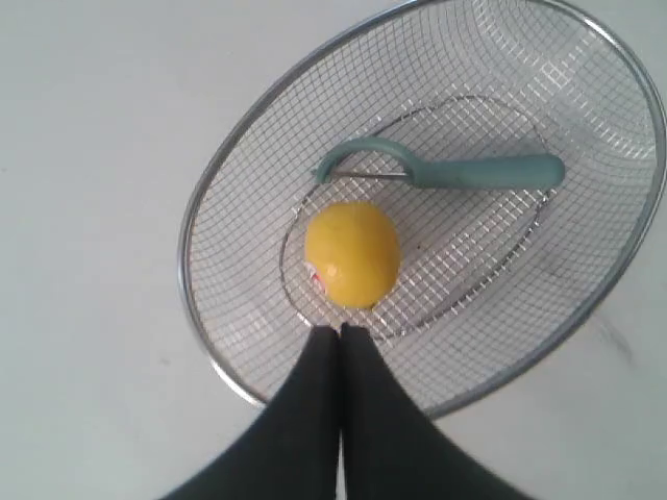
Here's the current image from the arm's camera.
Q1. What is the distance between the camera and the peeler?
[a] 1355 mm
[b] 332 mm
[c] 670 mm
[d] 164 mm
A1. [b] 332 mm

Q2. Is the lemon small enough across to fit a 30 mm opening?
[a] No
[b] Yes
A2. [a] No

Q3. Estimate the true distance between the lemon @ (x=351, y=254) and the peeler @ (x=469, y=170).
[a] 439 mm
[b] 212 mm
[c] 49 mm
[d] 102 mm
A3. [d] 102 mm

